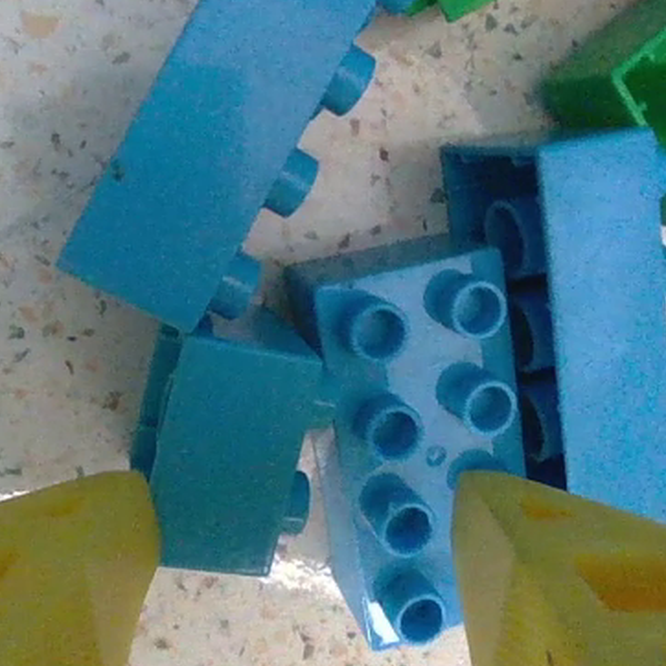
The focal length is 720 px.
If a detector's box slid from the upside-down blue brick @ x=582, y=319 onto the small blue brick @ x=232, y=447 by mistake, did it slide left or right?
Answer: left
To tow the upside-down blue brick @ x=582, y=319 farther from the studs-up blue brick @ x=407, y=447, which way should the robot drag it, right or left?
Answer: right
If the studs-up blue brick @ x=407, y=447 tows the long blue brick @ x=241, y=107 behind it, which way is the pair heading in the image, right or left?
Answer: right
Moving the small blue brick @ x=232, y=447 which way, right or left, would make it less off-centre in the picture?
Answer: right
